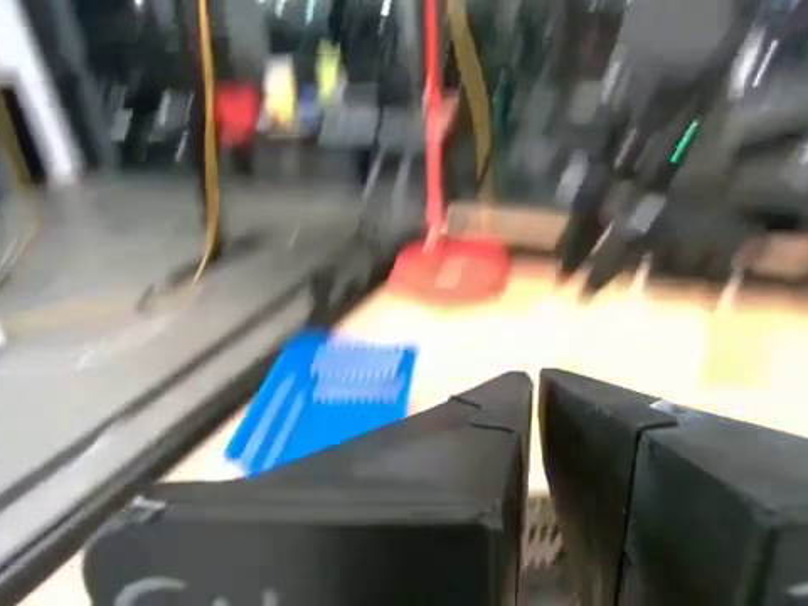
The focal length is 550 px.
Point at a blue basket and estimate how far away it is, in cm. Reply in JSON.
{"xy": [334, 393], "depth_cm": 42.6}
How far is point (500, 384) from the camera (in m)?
0.096
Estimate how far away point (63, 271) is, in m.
2.540
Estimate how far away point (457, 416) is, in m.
0.074
